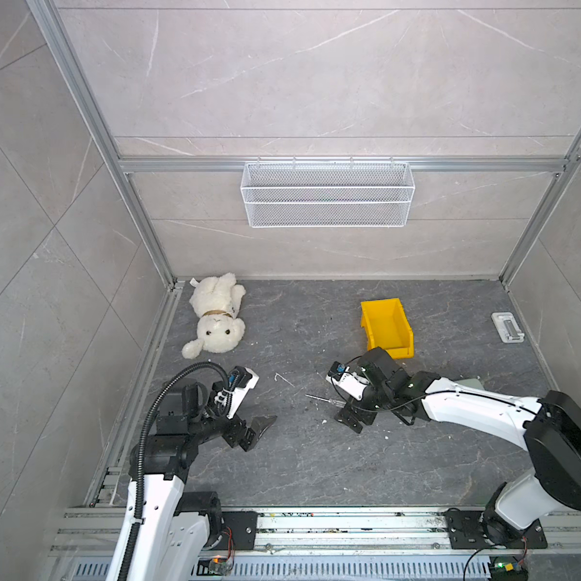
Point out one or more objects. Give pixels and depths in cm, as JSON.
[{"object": "small metal hex key", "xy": [284, 379], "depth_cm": 98.8}, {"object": "small white plastic tray", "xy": [505, 323], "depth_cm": 109.9}]
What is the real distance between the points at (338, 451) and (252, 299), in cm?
56.6
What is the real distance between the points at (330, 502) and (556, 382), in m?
0.74
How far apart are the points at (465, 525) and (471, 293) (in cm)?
71.8
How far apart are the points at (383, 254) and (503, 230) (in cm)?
38.4
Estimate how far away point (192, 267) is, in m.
1.24
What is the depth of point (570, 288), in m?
0.98
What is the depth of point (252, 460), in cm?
85.0
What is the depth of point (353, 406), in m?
0.76
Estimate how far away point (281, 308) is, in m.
1.16
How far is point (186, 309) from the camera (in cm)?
115.1
